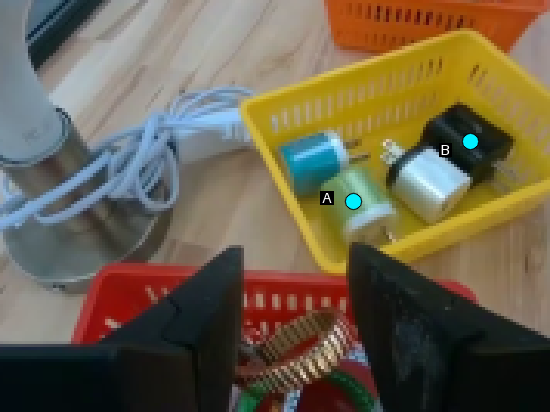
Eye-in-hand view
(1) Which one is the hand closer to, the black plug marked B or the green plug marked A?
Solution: The green plug is the nearer one.
